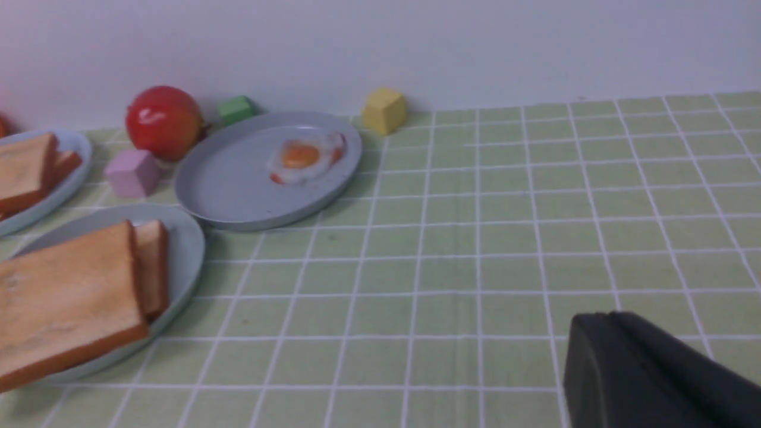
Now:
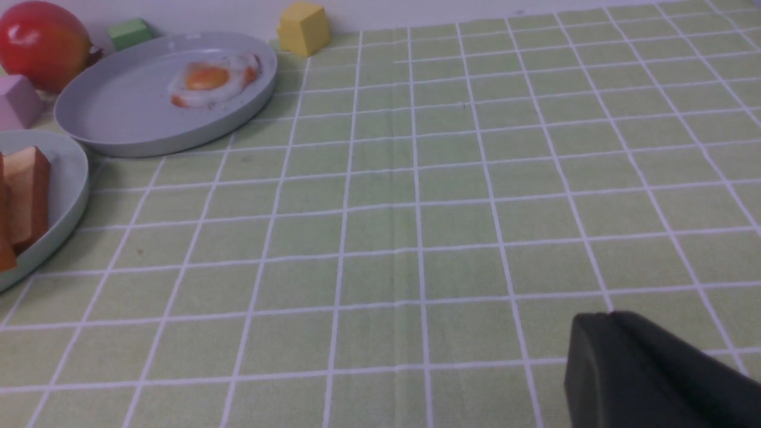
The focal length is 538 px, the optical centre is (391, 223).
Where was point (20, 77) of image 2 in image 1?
[146, 152]
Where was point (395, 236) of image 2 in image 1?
[458, 323]
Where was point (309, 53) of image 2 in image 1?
[387, 133]
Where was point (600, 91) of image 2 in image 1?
[656, 185]
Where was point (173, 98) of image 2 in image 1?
[272, 175]
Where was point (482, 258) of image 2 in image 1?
[535, 352]
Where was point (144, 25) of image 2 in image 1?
[248, 103]
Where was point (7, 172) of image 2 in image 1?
[137, 243]
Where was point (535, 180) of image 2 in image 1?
[588, 276]
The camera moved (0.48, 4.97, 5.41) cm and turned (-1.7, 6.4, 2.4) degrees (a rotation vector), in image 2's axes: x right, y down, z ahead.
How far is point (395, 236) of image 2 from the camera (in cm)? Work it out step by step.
Match in image 1: (458, 323)
Lens distortion: small
With the camera's turn undone = (458, 323) rotated by (1.7, -6.4, -2.4) degrees = (401, 304)
Parallax in y = 304 - 236 = 68 px
Pixels from centre = 304 - 223 = 81 px
Depth = (focal length * move down - pixels from centre * move ahead) / parallax = (538 * 4.97 - 81 * 5.41) / 68 = (2673.86 - 438.21) / 68 = 2235.65 / 68 = 32.9 cm
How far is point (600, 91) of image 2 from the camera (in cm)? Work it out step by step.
Match in image 1: (656, 185)
Lens distortion: small
With the camera's turn undone = (656, 185) rotated by (1.7, -6.4, -2.4) degrees = (584, 162)
Parallax in y = 162 - 91 = 71 px
Pixels from centre = 162 - 223 = -61 px
Depth = (focal length * move down - pixels from centre * move ahead) / parallax = (538 * 4.97 - (-61) * 5.41) / 71 = (2673.86 - (-330.01)) / 71 = 3003.87 / 71 = 42.3 cm
